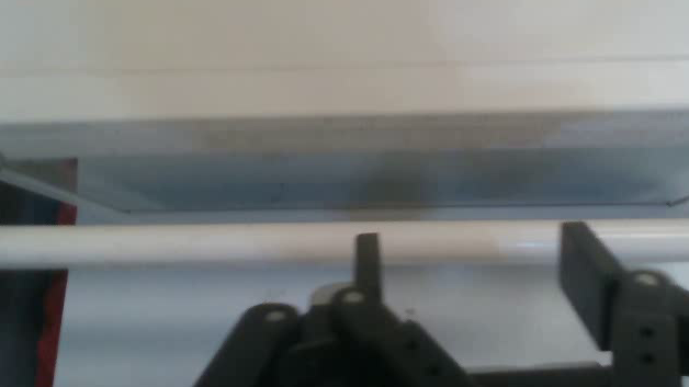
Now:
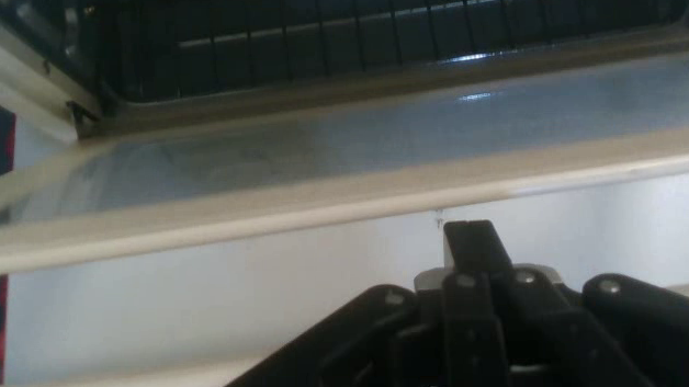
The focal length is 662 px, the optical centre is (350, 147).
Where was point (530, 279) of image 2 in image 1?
on the gripper
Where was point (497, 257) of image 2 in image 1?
on the gripper
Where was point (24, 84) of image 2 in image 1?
[96, 198]
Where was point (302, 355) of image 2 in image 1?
on the gripper
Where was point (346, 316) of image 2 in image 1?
on the gripper
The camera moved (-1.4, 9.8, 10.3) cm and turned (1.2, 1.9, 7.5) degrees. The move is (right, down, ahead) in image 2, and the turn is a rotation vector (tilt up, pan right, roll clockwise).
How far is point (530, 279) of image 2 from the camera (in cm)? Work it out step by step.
Match in image 1: it moves with the camera, so can't triangulate
Depth ≈ 13.6 cm
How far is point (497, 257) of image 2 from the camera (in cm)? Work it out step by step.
Match in image 1: it moves with the camera, so can't triangulate
Depth ≈ 14.9 cm
